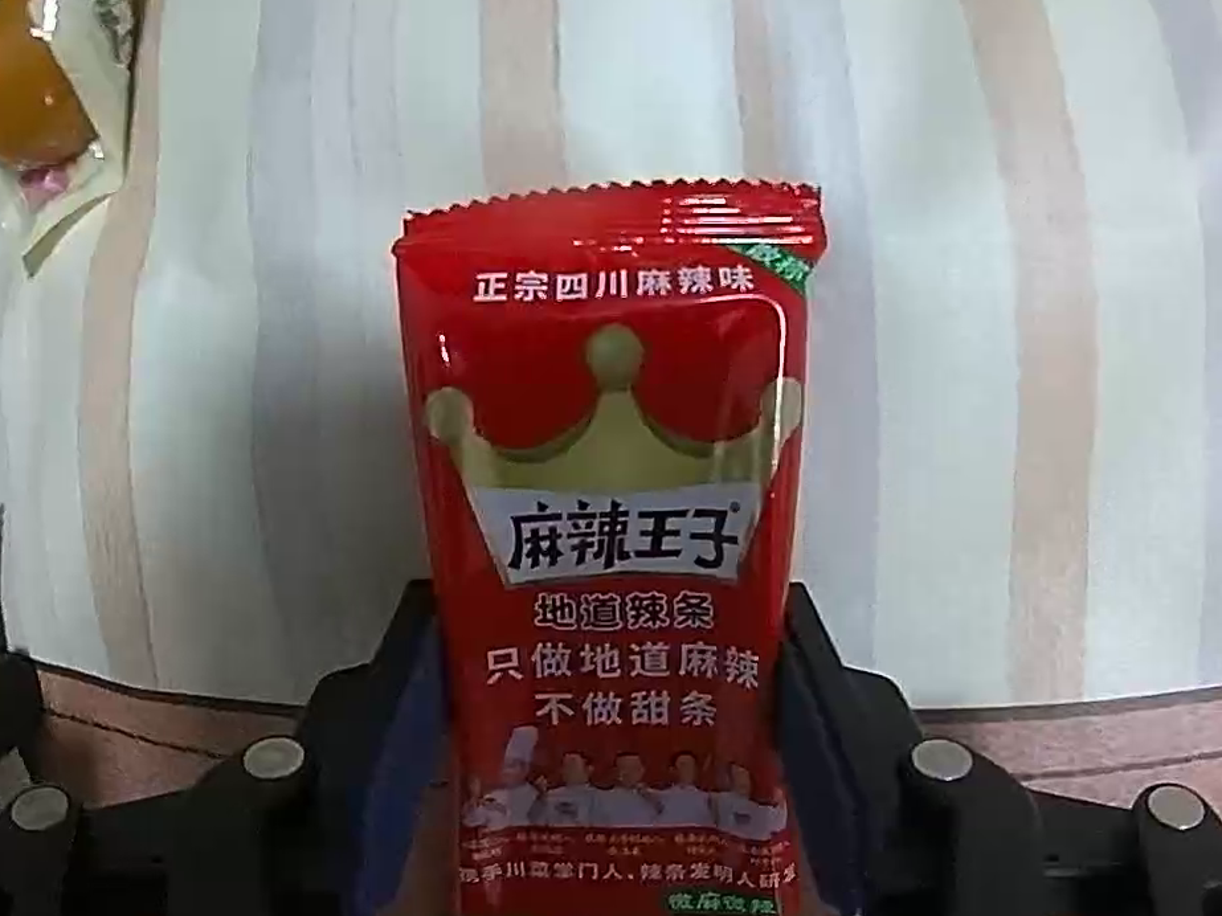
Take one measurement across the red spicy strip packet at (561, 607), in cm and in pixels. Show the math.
True size ≈ 4.7 cm
Edge pixels: (437, 618), (788, 589)
Apparent size = √((788 - 437)² + (618 - 589)²) = 352 px
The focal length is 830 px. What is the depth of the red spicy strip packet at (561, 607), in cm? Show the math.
Distance = focal length × true size / apparent size = 830 × 4.7 / 352 = 11.1 cm
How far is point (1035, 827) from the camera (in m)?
0.064
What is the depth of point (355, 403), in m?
0.138
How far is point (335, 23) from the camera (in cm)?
14.5
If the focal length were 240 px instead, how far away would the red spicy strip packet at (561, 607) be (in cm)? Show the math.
Distance = focal length × true size / apparent size = 240 × 4.7 / 352 = 3.2 cm
